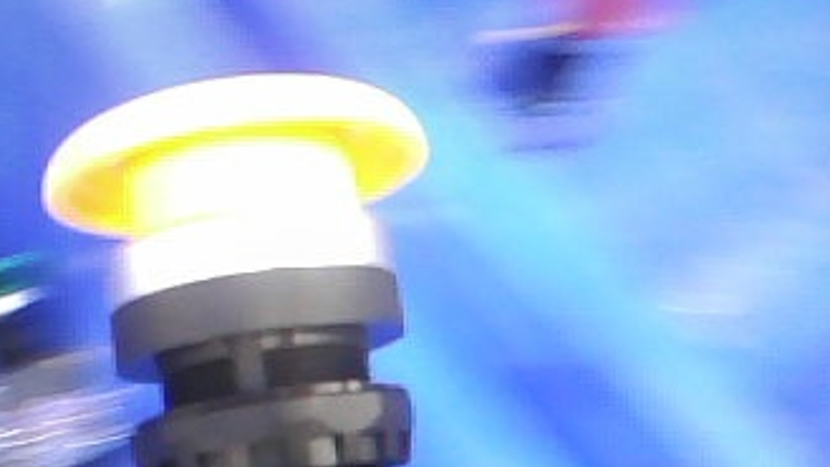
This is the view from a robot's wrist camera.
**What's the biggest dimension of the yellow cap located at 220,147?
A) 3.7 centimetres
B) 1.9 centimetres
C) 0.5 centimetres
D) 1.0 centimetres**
A)

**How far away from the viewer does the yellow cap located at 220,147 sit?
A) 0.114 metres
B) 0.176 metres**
A)

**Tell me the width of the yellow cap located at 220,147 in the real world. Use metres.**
0.012 metres

